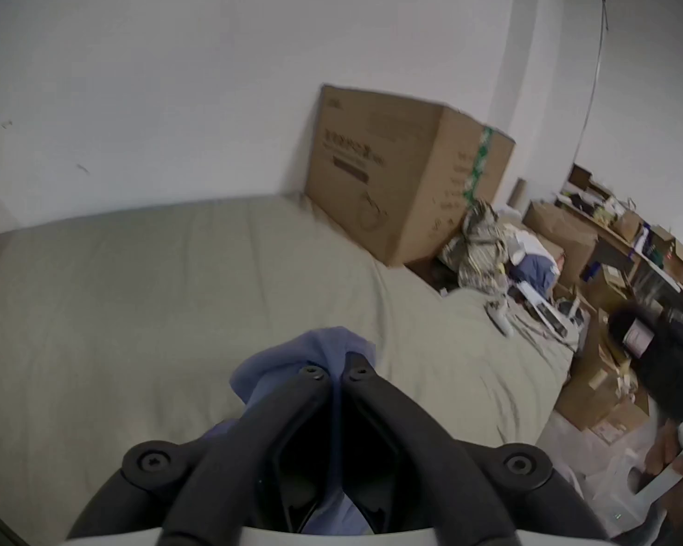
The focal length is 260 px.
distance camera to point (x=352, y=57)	833 mm.
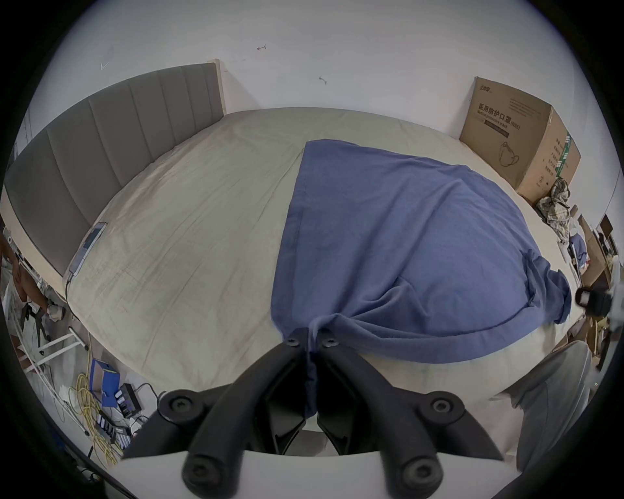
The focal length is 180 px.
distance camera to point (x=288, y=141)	427 mm.
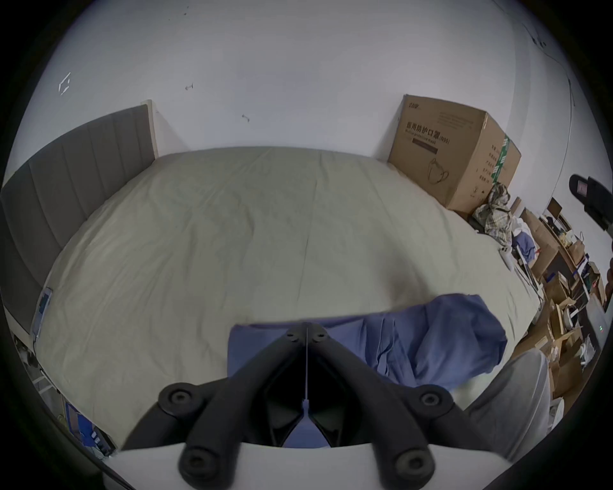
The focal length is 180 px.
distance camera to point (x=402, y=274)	324 mm.
